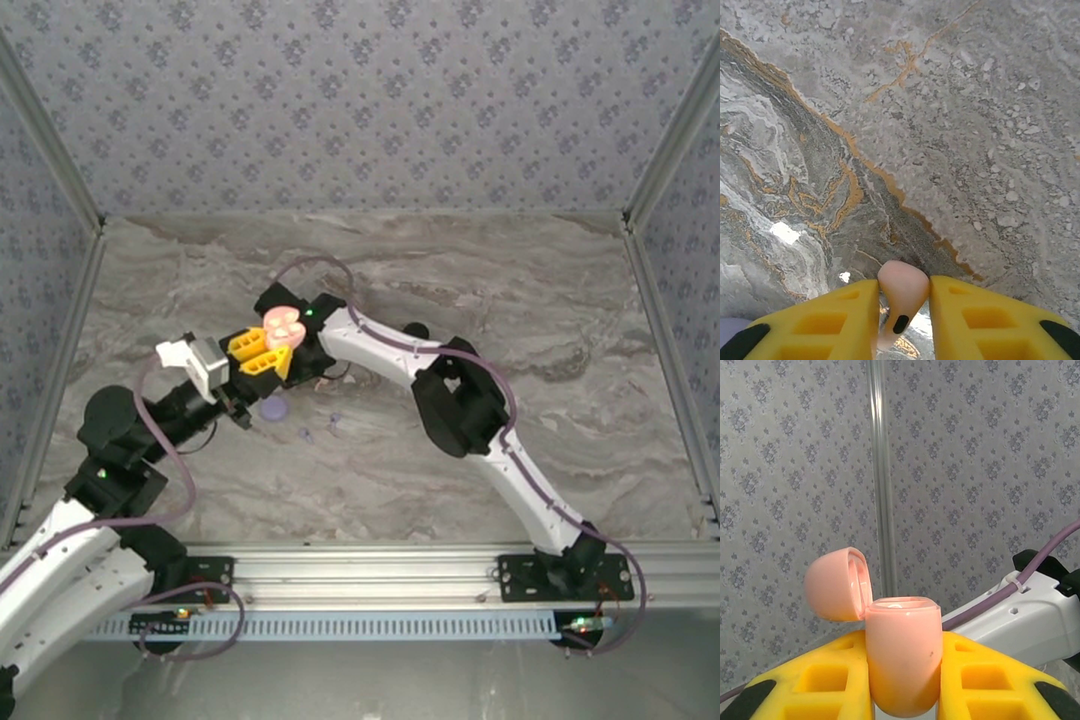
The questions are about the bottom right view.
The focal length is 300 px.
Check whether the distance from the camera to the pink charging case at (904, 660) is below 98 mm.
Yes.
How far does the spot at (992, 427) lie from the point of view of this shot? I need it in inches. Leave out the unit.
29.4
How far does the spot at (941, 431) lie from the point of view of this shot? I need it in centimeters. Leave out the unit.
83.0
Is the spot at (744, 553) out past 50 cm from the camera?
Yes.
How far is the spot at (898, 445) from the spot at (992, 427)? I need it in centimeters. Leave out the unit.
29.5
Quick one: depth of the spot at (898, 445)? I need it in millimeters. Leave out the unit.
919
